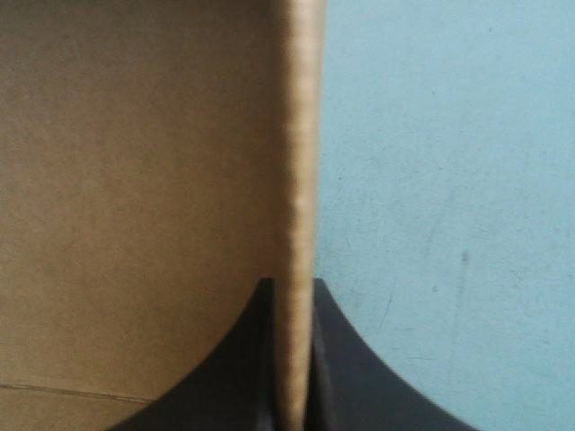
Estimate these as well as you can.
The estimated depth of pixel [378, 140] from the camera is 15.2 inches.
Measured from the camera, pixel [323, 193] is 14.7 inches away.
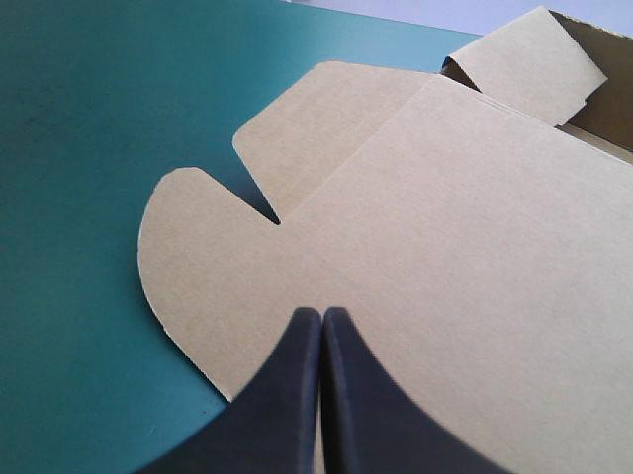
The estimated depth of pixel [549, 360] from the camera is 10.4 inches.
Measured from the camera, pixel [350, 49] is 24.0 inches away.
